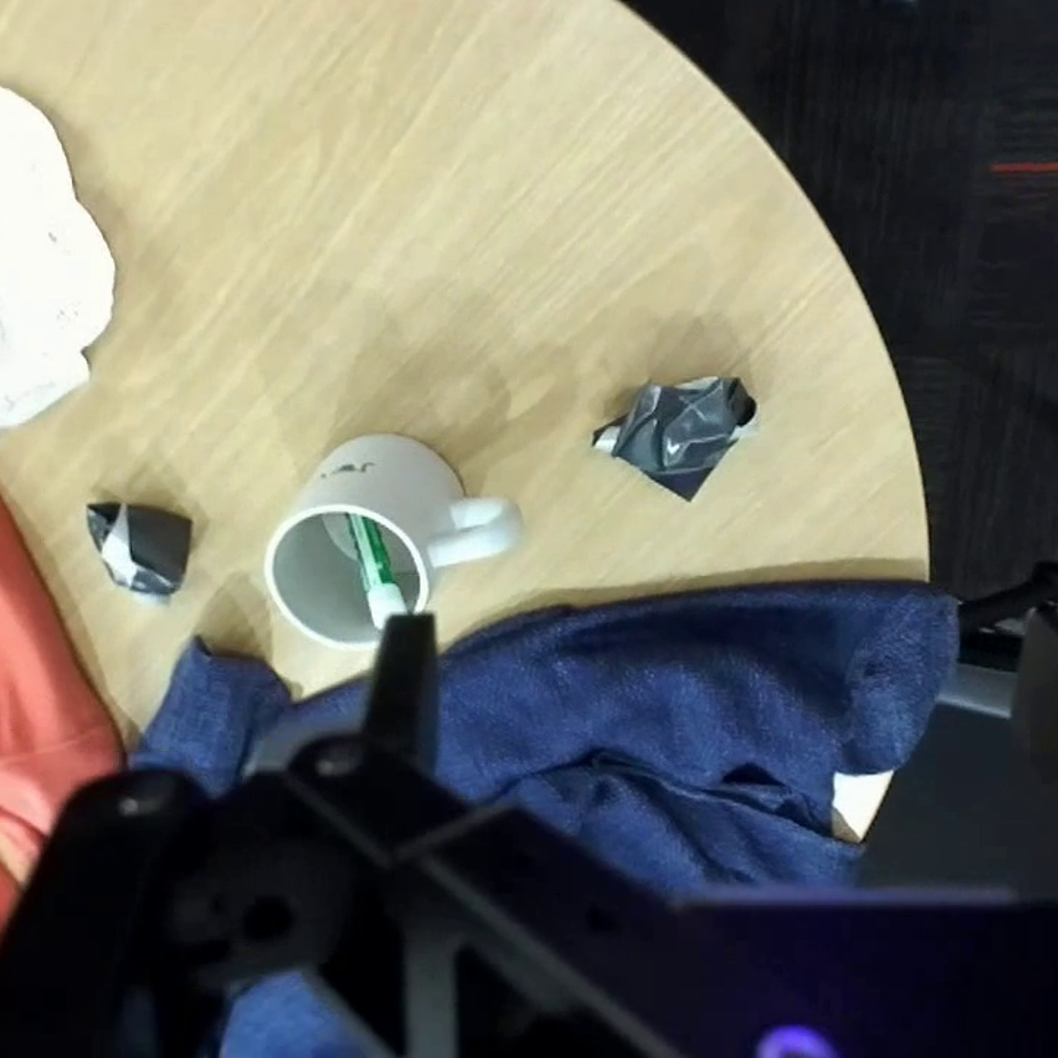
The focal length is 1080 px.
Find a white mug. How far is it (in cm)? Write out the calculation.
Pixel: (385, 482)
Edges: (325, 457), (428, 601)
Size in pixels = √((428 − 325)² + (601 − 457)²) = 177 px
Real size ≈ 10.2 cm
Depth = focal length × real size / size in pixels = 1080 × 10.2 / 177 = 62.2 cm
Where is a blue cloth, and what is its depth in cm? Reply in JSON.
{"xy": [660, 717], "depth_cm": 67.8}
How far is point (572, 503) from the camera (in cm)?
66.0
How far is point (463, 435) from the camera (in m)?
0.648
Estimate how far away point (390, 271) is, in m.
0.611
